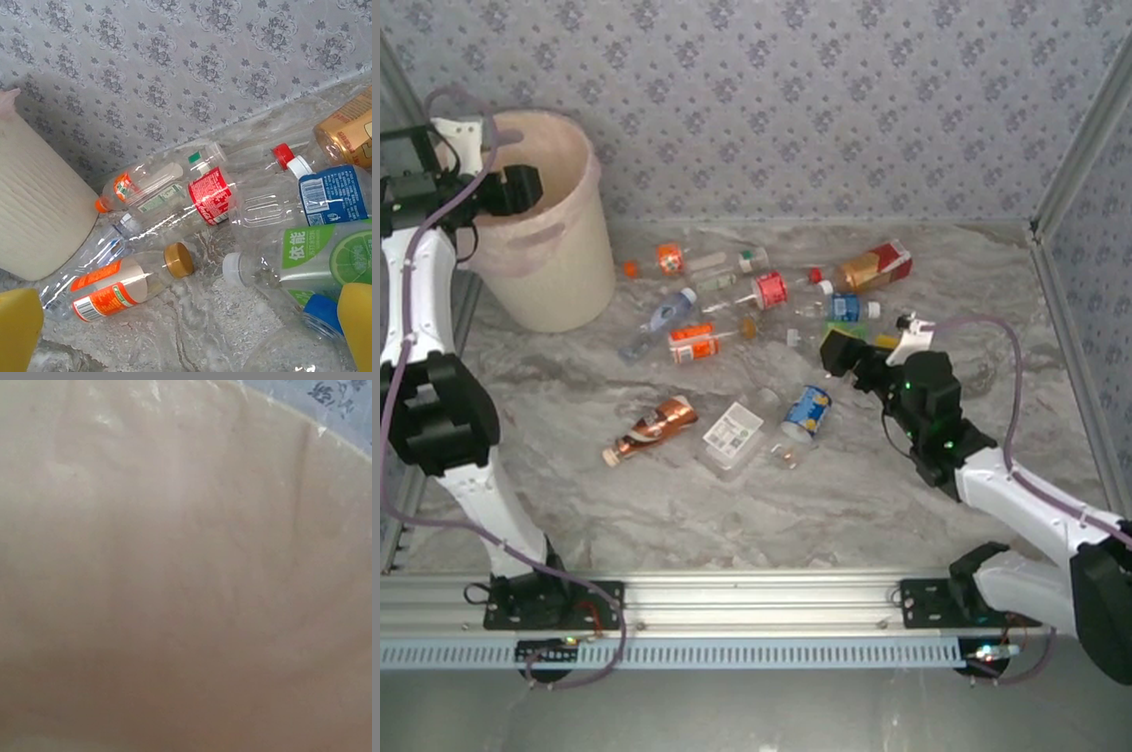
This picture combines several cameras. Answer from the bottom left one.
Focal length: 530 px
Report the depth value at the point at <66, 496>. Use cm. 22.9 cm.
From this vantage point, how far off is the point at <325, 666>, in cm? 21.2 cm.
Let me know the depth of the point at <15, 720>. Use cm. 33.0 cm.
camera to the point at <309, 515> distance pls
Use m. 0.196 m.
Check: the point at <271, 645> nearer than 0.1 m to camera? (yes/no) No.
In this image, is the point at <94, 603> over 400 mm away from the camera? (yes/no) No.
